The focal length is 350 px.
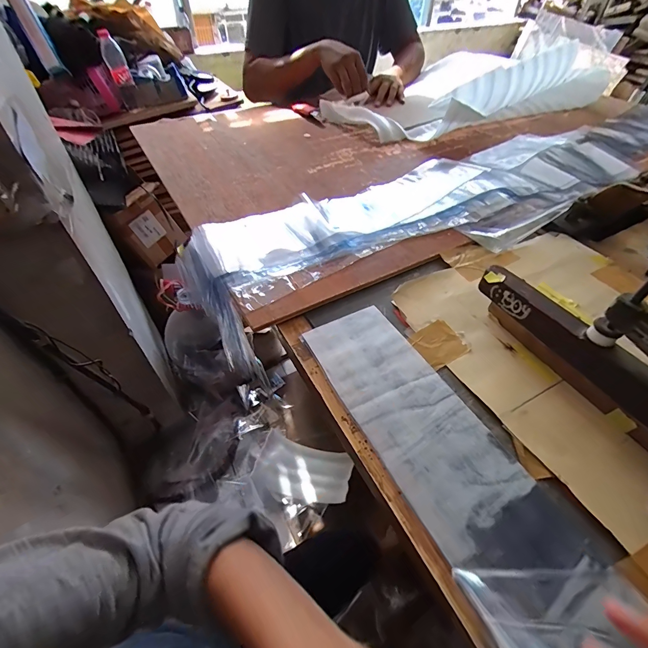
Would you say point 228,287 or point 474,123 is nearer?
point 228,287

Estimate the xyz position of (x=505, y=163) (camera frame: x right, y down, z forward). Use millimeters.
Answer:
(373, -330, 720)

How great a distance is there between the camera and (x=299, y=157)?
70.3 centimetres

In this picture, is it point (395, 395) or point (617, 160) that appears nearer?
point (395, 395)

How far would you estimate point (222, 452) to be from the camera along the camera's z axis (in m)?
1.19

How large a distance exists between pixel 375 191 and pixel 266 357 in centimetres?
93.3

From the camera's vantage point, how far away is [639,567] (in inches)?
9.98

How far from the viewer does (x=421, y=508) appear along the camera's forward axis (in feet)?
0.92

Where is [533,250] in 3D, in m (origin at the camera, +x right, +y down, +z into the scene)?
(0.303, -0.107, 0.506)

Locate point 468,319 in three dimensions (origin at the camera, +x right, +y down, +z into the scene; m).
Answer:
(0.173, -0.006, 0.420)

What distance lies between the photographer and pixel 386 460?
0.31m

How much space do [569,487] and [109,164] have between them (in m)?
1.34

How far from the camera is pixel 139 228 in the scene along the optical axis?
1.20 m

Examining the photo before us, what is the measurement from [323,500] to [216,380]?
51.4 centimetres

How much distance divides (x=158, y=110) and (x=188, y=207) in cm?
96.7

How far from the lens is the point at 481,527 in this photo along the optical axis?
0.27m

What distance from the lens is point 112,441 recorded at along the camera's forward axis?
3.358 ft

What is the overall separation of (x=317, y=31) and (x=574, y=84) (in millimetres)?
720

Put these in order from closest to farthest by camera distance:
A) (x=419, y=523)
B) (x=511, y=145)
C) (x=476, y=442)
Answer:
(x=419, y=523) < (x=476, y=442) < (x=511, y=145)

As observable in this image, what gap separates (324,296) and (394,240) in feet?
0.52

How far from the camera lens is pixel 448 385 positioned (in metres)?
0.36

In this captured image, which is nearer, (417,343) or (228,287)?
(417,343)

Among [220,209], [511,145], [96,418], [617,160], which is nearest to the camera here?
[220,209]
